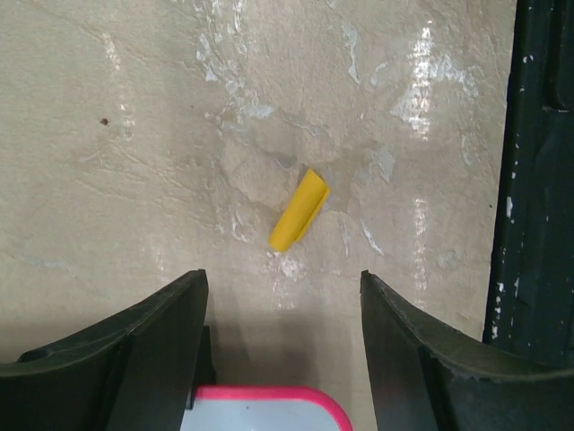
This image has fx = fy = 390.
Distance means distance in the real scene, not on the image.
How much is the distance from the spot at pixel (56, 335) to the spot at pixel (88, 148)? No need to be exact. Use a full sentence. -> Going straight from the spot at pixel (56, 335) to the spot at pixel (88, 148) covers 11 cm.
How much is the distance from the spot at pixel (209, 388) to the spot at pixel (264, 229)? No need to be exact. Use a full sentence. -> Going straight from the spot at pixel (209, 388) to the spot at pixel (264, 229) covers 8 cm.
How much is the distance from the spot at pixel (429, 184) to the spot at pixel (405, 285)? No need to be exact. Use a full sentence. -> Going straight from the spot at pixel (429, 184) to the spot at pixel (405, 285) covers 5 cm.
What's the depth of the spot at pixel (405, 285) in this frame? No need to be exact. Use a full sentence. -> The camera sees the spot at pixel (405, 285) at a depth of 20 cm.
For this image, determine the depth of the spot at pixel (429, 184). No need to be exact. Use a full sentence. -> The spot at pixel (429, 184) has a depth from the camera of 18 cm.
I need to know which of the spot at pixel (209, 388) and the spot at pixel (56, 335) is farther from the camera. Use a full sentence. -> Comparing the spot at pixel (56, 335) and the spot at pixel (209, 388), the more distant object is the spot at pixel (56, 335).
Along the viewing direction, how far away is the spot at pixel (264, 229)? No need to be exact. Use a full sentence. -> The camera sees the spot at pixel (264, 229) at a depth of 19 cm.
